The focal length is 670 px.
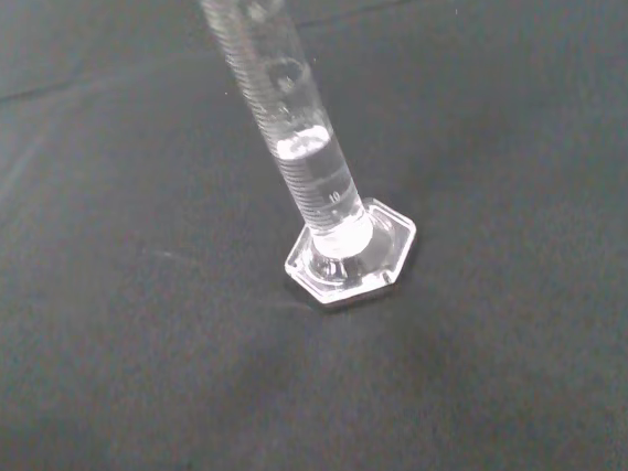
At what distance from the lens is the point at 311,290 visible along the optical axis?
0.989 ft

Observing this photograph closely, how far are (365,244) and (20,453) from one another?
0.18 m

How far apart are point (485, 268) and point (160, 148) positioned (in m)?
0.24

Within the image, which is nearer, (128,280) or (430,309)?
(430,309)

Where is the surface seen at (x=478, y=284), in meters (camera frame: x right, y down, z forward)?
(0.068, 0.020, 0.278)

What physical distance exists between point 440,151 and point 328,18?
0.620ft

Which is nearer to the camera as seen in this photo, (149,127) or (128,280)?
(128,280)

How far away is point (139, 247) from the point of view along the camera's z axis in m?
0.37

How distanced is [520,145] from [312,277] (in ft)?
0.40

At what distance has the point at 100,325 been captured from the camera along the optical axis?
1.113 feet

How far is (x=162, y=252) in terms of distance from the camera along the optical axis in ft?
1.20

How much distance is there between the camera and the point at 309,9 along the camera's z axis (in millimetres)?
506

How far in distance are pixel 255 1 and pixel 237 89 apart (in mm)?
240

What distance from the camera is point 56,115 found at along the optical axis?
52.2 cm

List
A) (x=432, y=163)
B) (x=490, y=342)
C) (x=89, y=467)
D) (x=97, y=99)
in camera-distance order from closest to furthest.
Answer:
(x=490, y=342), (x=89, y=467), (x=432, y=163), (x=97, y=99)

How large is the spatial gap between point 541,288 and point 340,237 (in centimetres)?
8.5

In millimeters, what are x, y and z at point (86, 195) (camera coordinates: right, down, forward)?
(-143, -25, 429)

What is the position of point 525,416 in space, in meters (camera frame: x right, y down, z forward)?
(0.073, 0.062, 0.231)

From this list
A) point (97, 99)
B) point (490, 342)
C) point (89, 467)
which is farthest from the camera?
point (97, 99)

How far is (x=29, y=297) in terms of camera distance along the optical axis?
1.233 feet

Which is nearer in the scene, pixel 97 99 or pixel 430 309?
pixel 430 309

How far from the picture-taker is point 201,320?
31.8cm

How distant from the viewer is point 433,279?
0.944 feet
